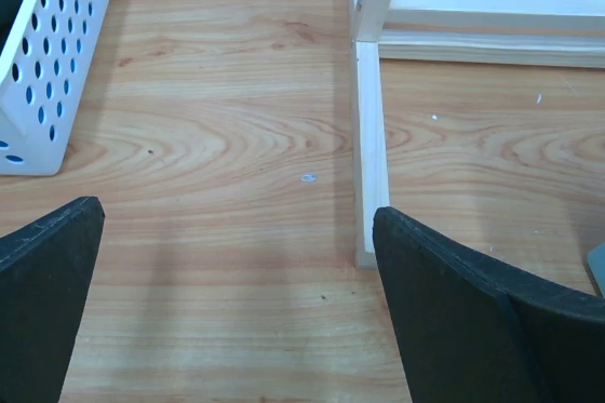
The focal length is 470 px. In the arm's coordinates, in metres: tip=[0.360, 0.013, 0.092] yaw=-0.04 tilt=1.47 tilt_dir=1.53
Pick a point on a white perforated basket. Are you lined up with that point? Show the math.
White perforated basket: pixel (43, 74)
Going straight down, the gripper lands at: (245, 291)
Offset right in the picture ≈ -0.096 m
Offset up in the picture ≈ 0.086 m
Picture right, in the arm's axes = (cos(yaw), sin(yaw)) = (cos(-0.04), sin(-0.04)) = (0.999, -0.040)
Picture up, in the arm's axes = (-sin(yaw), cos(yaw)) = (0.040, 0.999)
Move = offset right * picture right + offset up * picture up = -0.096 * (0.999, -0.040) + 0.086 * (0.040, 0.999) = (-0.092, 0.090) m
Target = tip + move = (0.360, 0.013) + (-0.092, 0.090) = (0.268, 0.103) m
Distance to move = sqrt((-0.092)^2 + 0.090^2) = 0.129 m
Lined up (within 0.02 m)? 0.129 >= 0.02, so no
